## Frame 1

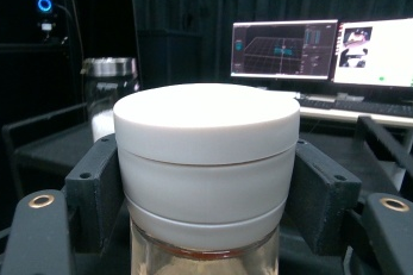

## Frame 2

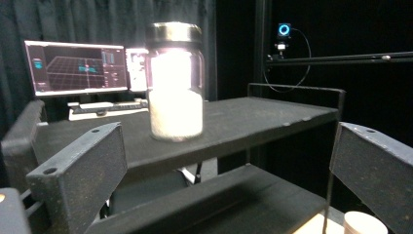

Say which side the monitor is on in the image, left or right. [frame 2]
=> left
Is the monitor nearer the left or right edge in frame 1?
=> right
